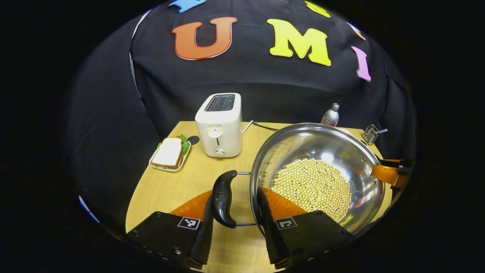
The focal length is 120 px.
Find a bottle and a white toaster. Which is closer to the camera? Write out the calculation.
Bottle: at (330, 116), depth ~ 32.5 cm
White toaster: at (218, 116), depth ~ 28.9 cm
Compare the depths: 28.9 < 32.5
Answer: white toaster
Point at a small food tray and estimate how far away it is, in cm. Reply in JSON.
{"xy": [157, 167], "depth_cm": 31.1}
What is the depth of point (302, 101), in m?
0.55
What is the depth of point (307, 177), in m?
0.20
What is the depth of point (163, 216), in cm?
6.1
